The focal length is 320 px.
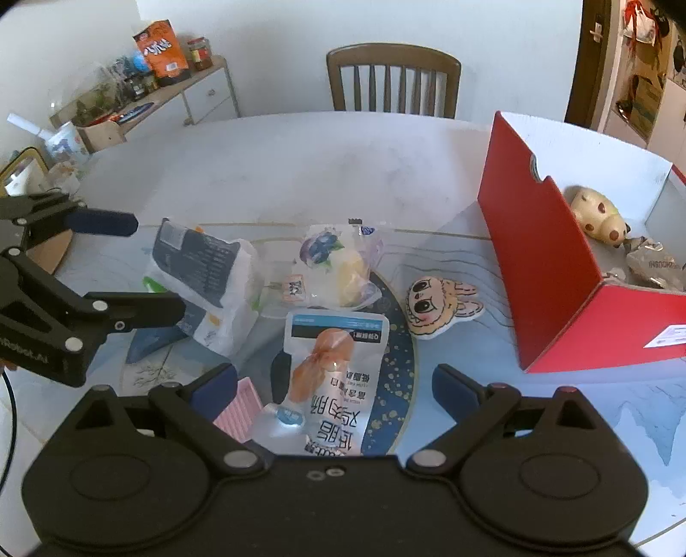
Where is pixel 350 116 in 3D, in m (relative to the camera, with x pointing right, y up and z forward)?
(0.022, 0.296, 0.478)

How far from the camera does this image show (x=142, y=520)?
3.4cm

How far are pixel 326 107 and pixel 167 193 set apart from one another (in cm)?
91.2

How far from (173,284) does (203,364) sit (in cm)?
7.2

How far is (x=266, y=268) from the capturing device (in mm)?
290

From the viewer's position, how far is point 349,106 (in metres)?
1.05

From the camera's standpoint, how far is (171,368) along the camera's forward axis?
0.23m

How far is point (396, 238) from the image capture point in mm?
297

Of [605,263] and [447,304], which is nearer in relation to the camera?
[447,304]

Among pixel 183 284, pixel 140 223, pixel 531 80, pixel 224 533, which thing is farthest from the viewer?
pixel 531 80

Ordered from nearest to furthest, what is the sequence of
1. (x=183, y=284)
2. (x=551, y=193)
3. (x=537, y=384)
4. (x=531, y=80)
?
(x=551, y=193) → (x=537, y=384) → (x=183, y=284) → (x=531, y=80)

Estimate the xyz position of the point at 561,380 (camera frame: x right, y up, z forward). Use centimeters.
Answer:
(17.3, -6.8, 19.5)

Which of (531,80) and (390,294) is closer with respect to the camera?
(390,294)

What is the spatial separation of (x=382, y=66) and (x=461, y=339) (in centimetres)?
106.5

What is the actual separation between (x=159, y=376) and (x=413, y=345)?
207 millimetres

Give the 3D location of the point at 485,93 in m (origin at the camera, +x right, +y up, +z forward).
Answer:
(0.533, 0.719, 0.893)

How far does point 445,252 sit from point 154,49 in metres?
1.17

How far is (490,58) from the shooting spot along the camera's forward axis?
779mm

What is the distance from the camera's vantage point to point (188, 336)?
0.828ft

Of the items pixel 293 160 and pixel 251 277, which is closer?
pixel 251 277

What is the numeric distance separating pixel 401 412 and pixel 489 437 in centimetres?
14.3

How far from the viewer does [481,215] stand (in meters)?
0.31

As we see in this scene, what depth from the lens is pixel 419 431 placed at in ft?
0.63
